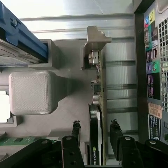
- the thin dark gpu card at <98, 115>/the surface at <111, 53> farther from lens: the surface at <111, 53>
- the surface at <91, 20> depth (from camera): 23.2cm
- nearer to lens (the surface at <118, 40> / the surface at <30, 32>): the surface at <30, 32>
